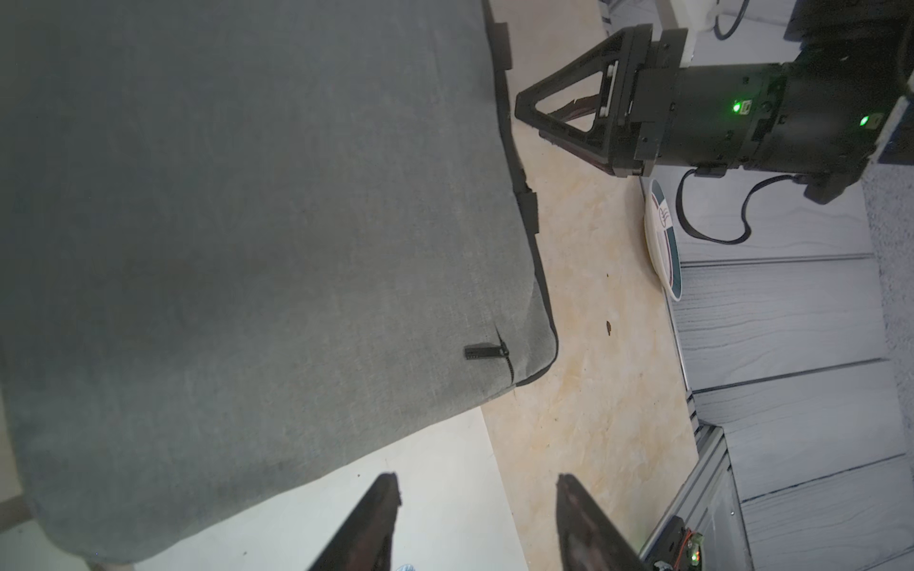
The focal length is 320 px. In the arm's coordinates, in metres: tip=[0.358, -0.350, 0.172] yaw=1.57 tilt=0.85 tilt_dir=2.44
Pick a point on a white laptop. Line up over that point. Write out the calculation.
White laptop: at (321, 523)
Spot straight below the gripper: (354, 413)
Error right in the picture ≈ -0.004 m
Error up in the picture ≈ -0.069 m
Picture right, in the arm's axes = (cos(yaw), sin(yaw)) = (cos(1.57), sin(1.57)) = (0.001, 1.000)
Picture up, in the arm's axes = (-sin(yaw), cos(yaw)) = (-1.000, 0.001)
Move = error right · picture right + error up · picture up = -0.004 · (0.001, 1.000) + (-0.069) · (-1.000, 0.001) = (0.069, -0.004) m
Target = tip + move = (0.358, -0.350) + (0.069, -0.004) = (0.427, -0.354) m
Distance to move = √(0.069² + (-0.004)²) = 0.069 m
Lined up to begin with (within 0.02 m)? 0.069 ≥ 0.02, so no
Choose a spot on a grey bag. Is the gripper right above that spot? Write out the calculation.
Grey bag: at (247, 222)
Spot straight below the gripper: (354, 413)
Error right in the picture ≈ -0.056 m
Error up in the picture ≈ 0.091 m
Picture right, in the arm's axes = (cos(yaw), sin(yaw)) = (cos(1.57), sin(1.57)) = (0.001, 1.000)
Picture up, in the arm's axes = (-sin(yaw), cos(yaw)) = (-1.000, 0.001)
Move = error right · picture right + error up · picture up = -0.056 · (0.001, 1.000) + 0.091 · (-1.000, 0.001) = (-0.091, -0.056) m
Target = tip + move = (0.358, -0.350) + (-0.091, -0.056) = (0.267, -0.406) m
Distance to move = √((-0.091)² + (-0.056)²) = 0.107 m
Lined up (within 0.02 m)? 0.107 ≥ 0.02, so no
